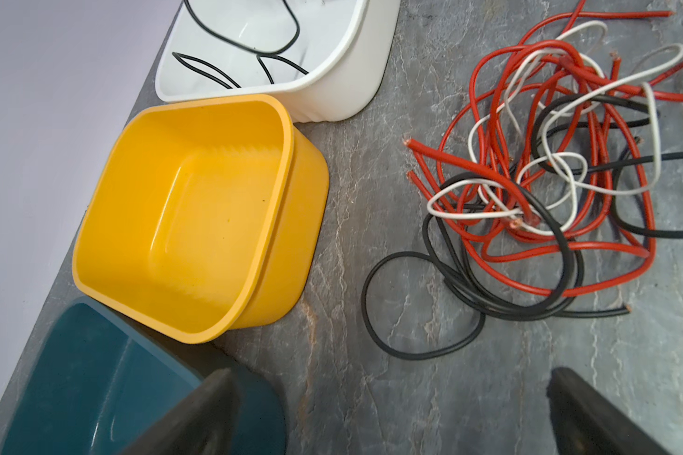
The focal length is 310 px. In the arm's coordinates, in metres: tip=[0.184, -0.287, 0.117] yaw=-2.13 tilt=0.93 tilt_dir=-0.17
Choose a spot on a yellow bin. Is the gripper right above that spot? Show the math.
Yellow bin: pixel (195, 248)
Spot straight below the gripper: (465, 367)
Gap right in the image ≈ -0.257 m
Gap up in the image ≈ 0.094 m
Image right, in the arm's axes = (cos(yaw), sin(yaw)) = (cos(-2.13), sin(-2.13)) = (-0.531, -0.848)
Image up, in the arm's axes = (-sin(yaw), cos(yaw)) = (0.848, -0.531)
Move = gap right × image right + gap up × image up = -0.257 × (-0.531, -0.848) + 0.094 × (0.848, -0.531) = (0.216, 0.168) m
Target = tip + move = (0.184, -0.287) + (0.216, 0.168) = (0.400, -0.119) m
Length of the move = √(0.216² + 0.168²) = 0.274 m
Lined up (within 0.02 m)? 0.274 ≥ 0.02, so no
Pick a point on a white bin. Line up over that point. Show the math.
White bin: pixel (341, 48)
Spot straight below the gripper: (465, 367)
Gap right in the image ≈ -0.046 m
Gap up in the image ≈ 0.180 m
Image right, in the arm's axes = (cos(yaw), sin(yaw)) = (cos(-2.13), sin(-2.13)) = (-0.531, -0.848)
Image up, in the arm's axes = (-sin(yaw), cos(yaw)) = (0.848, -0.531)
Move = gap right × image right + gap up × image up = -0.046 × (-0.531, -0.848) + 0.180 × (0.848, -0.531) = (0.177, -0.057) m
Target = tip + move = (0.184, -0.287) + (0.177, -0.057) = (0.361, -0.344) m
Length of the move = √(0.177² + (-0.057)²) = 0.186 m
Lined up to begin with (within 0.02 m)? 0.186 ≥ 0.02, so no
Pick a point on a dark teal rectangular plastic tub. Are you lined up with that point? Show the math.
Dark teal rectangular plastic tub: pixel (112, 374)
Spot straight below the gripper: (465, 367)
Gap right in the image ≈ -0.342 m
Gap up in the image ≈ -0.013 m
Image right, in the arm's axes = (cos(yaw), sin(yaw)) = (cos(-2.13), sin(-2.13)) = (-0.531, -0.848)
Image up, in the arm's axes = (-sin(yaw), cos(yaw)) = (0.848, -0.531)
Move = gap right × image right + gap up × image up = -0.342 × (-0.531, -0.848) + (-0.013) × (0.848, -0.531) = (0.171, 0.297) m
Target = tip + move = (0.184, -0.287) + (0.171, 0.297) = (0.355, 0.010) m
Length of the move = √(0.171² + 0.297²) = 0.343 m
Lined up (within 0.02 m)? 0.343 ≥ 0.02, so no
